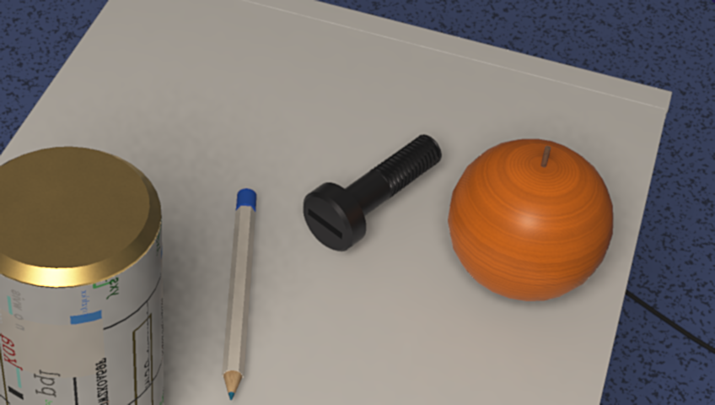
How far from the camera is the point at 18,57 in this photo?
4.007ft

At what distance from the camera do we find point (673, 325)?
107.6 cm

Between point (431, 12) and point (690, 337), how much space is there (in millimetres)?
397

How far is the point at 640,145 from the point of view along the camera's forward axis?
0.736 m

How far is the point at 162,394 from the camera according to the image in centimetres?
57.9

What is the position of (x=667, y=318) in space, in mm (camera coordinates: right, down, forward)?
(224, 84, 1079)

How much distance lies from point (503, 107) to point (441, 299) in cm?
13.4

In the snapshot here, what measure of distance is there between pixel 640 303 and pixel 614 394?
0.287 feet

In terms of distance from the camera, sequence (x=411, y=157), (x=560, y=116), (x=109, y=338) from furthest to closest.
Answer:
(x=560, y=116)
(x=411, y=157)
(x=109, y=338)

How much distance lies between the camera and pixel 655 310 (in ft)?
3.553

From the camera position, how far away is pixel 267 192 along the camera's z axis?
0.691 metres

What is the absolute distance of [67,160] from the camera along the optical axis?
20.56 inches

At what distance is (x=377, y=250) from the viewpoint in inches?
26.45

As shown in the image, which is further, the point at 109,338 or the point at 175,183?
the point at 175,183

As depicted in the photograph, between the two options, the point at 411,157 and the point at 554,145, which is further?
the point at 411,157

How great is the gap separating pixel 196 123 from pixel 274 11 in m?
0.096

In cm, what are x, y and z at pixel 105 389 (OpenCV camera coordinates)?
(-9.0, 6.7, 53.3)
